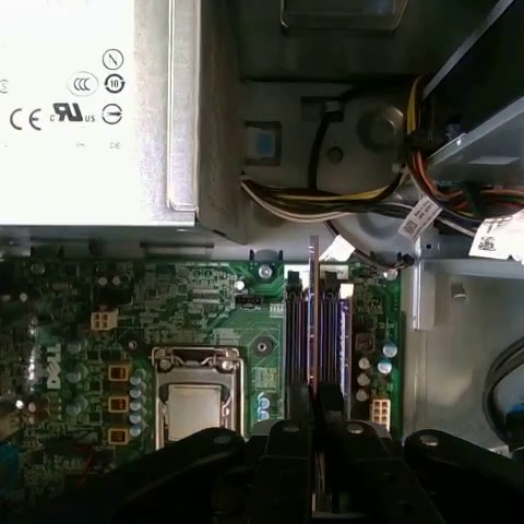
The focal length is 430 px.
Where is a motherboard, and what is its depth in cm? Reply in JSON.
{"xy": [110, 359], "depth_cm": 24.9}
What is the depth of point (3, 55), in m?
0.105
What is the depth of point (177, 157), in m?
0.106
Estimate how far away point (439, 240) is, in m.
0.254
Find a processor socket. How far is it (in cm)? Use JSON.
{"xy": [198, 379], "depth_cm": 24.6}
